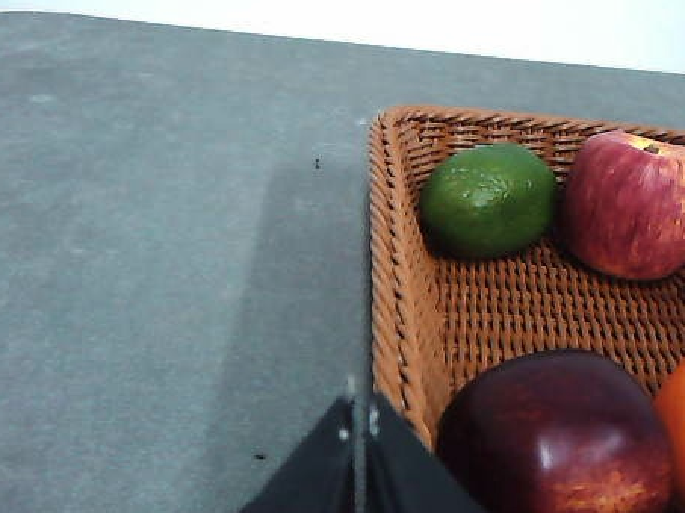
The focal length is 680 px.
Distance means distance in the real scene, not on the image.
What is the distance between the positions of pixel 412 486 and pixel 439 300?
0.793 ft

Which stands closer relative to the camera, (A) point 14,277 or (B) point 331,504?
(B) point 331,504

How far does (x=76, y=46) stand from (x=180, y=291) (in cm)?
39.8

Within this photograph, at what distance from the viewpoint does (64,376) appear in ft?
0.953

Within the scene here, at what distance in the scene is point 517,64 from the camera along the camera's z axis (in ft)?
2.334

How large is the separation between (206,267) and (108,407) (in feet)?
0.338

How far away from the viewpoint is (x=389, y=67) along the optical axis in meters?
0.670

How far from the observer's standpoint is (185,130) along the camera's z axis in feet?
1.648

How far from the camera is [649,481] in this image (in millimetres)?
190

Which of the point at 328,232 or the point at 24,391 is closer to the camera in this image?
the point at 24,391

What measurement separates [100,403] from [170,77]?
38.2cm

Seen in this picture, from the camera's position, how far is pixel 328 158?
1.587 feet

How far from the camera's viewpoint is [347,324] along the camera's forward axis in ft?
1.085

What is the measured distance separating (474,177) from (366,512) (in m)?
0.239

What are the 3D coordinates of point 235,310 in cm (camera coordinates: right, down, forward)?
(-5.2, 2.6, 33.4)

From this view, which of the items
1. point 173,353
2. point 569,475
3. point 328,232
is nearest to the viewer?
point 569,475

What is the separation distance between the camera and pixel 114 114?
1.693 feet

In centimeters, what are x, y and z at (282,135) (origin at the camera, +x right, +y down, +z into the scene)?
(-4.5, -9.0, 51.1)

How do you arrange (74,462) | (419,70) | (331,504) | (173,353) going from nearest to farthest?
1. (331,504)
2. (74,462)
3. (173,353)
4. (419,70)

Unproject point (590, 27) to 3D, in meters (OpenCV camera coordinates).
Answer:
(0.256, -0.236, 0.701)

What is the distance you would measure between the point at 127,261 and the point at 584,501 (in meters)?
0.257

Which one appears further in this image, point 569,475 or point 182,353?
point 182,353

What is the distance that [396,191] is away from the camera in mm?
304
